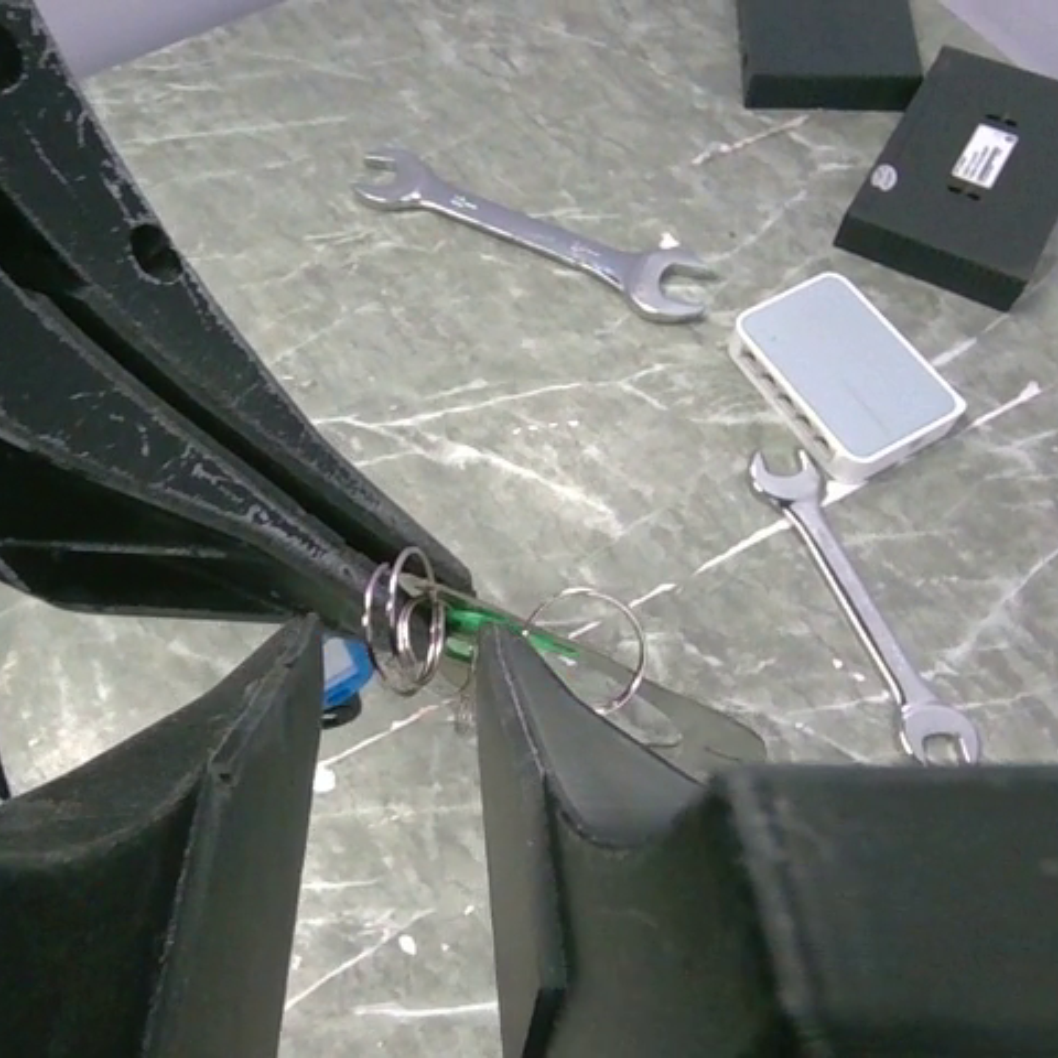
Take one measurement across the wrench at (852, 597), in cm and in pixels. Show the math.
Real size ~ 14.2 cm
Edge pixels: (776, 472), (938, 737)
Apparent size = sqrt((938 - 776)**2 + (737 - 472)**2) = 311 px
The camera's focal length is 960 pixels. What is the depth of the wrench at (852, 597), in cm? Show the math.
Distance = focal length * real size / apparent size = 960 * 14.2 / 311 = 43.8 cm
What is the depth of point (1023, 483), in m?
0.470
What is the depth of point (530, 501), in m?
0.482
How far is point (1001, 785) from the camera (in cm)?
3.4
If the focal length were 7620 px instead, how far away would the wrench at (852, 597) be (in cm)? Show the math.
Distance = focal length * real size / apparent size = 7620 * 14.2 / 311 = 347.9 cm
